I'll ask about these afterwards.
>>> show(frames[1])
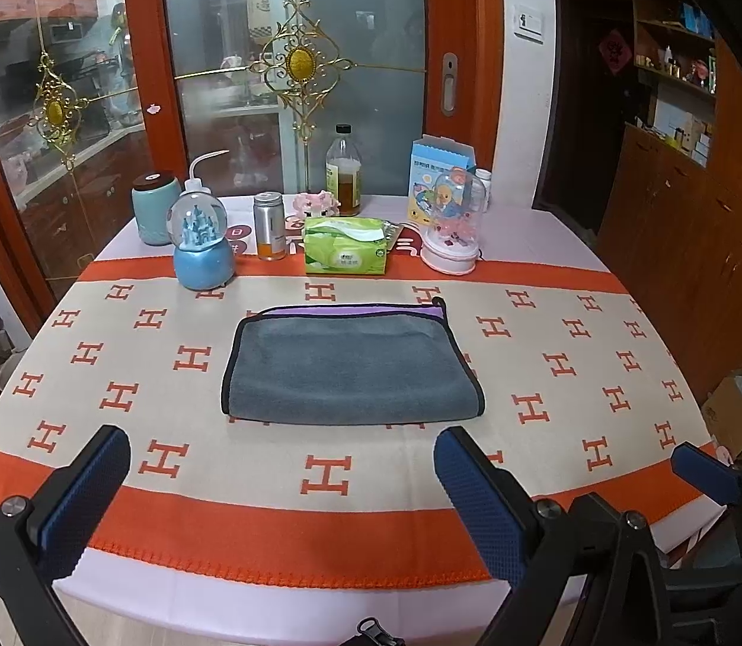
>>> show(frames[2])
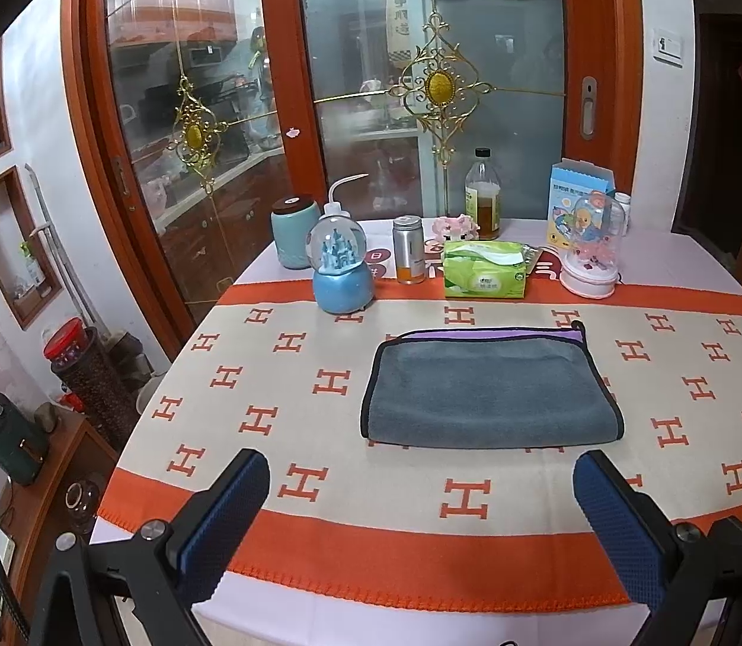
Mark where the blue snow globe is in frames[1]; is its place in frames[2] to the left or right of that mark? right
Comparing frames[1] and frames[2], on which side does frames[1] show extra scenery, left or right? right
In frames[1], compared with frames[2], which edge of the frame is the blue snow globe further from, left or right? right
